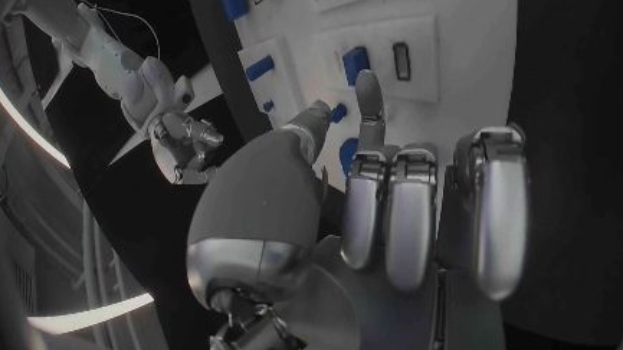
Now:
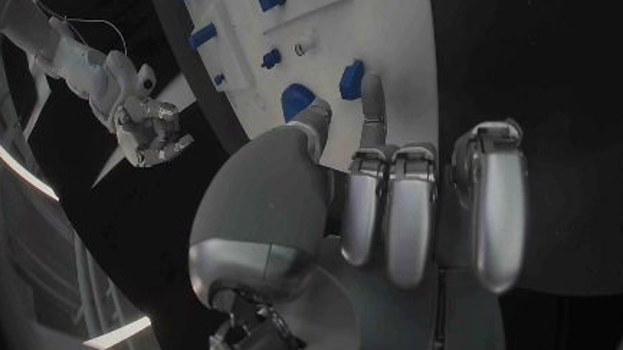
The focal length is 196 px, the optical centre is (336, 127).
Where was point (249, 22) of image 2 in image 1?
[316, 70]
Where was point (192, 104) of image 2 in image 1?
[217, 97]
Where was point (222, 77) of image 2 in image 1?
[271, 104]
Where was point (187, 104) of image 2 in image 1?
[212, 96]
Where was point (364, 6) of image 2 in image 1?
[449, 110]
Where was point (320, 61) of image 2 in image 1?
[391, 133]
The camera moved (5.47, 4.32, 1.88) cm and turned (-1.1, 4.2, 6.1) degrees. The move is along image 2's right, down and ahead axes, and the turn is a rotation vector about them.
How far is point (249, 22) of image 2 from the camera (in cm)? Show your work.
Match in image 1: (316, 70)
Lens distortion: too large to triangulate
Depth by eye ≈ 19.9 cm
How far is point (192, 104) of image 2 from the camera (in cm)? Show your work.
Match in image 1: (217, 97)
Lens distortion: too large to triangulate
Depth by eye ≈ 127.8 cm
